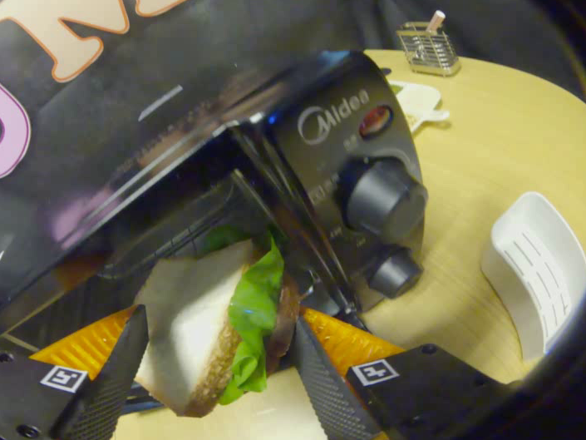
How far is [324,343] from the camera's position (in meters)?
0.11

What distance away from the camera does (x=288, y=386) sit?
0.19 m

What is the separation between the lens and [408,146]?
115 millimetres

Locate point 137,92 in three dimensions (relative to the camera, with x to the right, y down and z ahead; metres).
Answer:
(-0.287, -0.288, 0.412)

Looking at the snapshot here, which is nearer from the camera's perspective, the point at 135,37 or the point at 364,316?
the point at 364,316

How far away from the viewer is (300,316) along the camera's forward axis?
0.447 feet

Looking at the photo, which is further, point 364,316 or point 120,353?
point 364,316

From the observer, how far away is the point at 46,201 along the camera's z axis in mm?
441

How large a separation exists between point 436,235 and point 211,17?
1.844 feet

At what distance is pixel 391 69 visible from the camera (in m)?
0.45

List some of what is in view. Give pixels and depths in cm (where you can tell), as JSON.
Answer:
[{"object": "black toaster oven", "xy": [335, 141], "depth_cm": 9.1}, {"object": "small wire basket", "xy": [428, 48]}, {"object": "white ribbed dish rack", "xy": [539, 274]}, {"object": "wooden table", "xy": [509, 141]}]

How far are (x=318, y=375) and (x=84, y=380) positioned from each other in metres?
0.09

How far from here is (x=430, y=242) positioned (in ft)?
0.75

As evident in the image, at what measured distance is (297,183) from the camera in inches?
3.60

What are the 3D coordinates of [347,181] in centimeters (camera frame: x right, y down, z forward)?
(2.2, -1.6, 10.3)

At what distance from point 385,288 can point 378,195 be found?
77 mm

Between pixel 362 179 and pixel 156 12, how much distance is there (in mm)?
549

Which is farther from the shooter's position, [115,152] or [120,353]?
[115,152]
